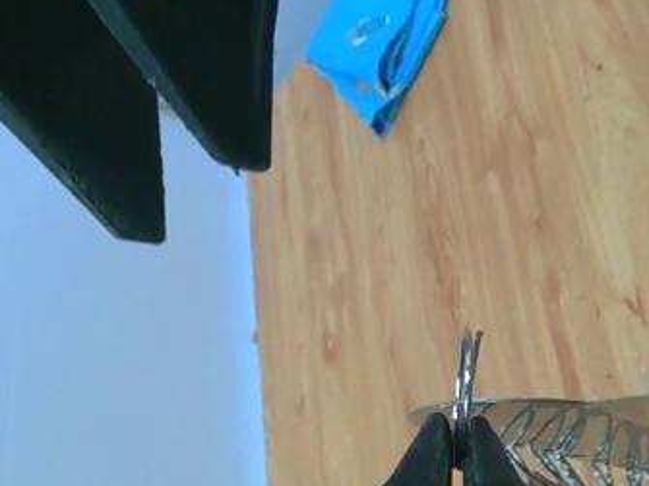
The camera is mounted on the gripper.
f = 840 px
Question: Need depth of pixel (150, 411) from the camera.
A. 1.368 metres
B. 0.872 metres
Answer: B

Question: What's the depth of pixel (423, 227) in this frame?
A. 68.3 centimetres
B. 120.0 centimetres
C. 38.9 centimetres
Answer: A

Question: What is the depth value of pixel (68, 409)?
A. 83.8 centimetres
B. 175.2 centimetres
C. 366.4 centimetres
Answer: A

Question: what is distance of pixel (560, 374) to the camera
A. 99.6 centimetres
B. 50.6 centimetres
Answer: B

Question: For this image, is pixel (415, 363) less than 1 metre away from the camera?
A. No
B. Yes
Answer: B

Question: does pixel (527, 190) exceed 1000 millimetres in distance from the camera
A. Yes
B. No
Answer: B

